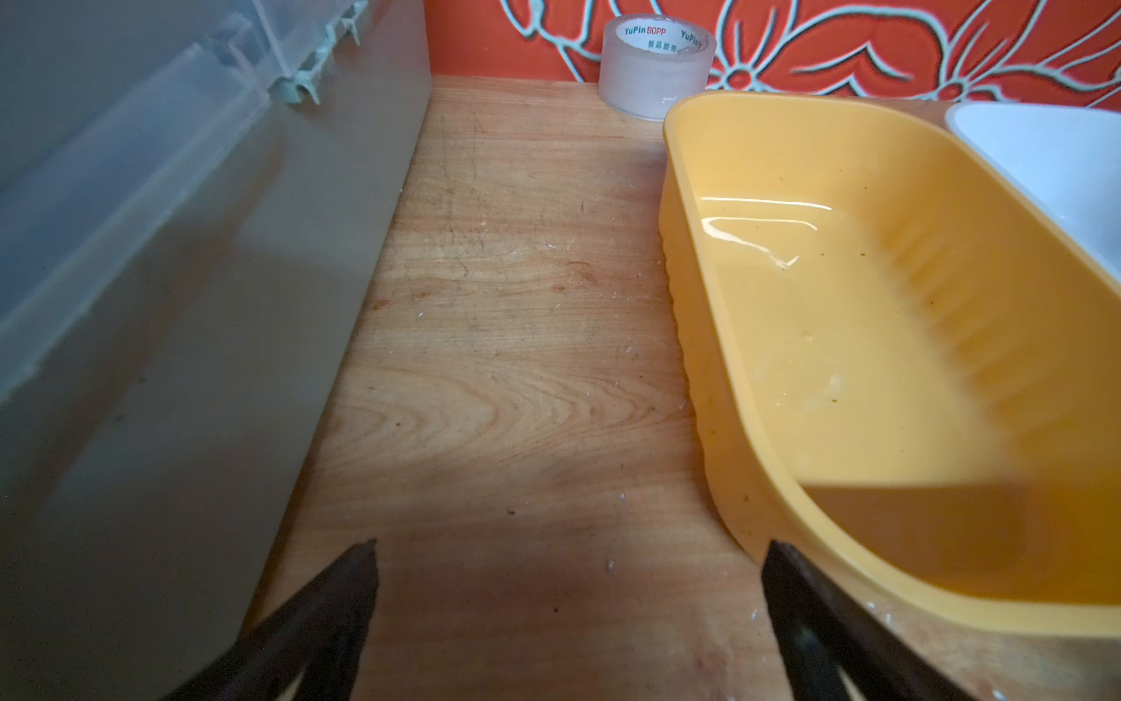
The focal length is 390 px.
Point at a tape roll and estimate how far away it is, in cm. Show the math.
Position in the image: (655, 65)
Edges: (601, 59), (709, 75)
Apparent span = √((709 - 601)² + (75 - 59)²) = 109 px
True span ≈ 9.2 cm
Depth = focal length · true span / apparent span = 390 · 9.2 / 109 = 32.9 cm
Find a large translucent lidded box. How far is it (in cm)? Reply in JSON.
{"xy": [153, 305], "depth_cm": 8.4}
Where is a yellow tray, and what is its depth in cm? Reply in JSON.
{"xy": [850, 316], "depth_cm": 21.8}
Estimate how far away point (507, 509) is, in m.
0.154
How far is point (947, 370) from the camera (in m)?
0.197
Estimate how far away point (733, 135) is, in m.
0.243
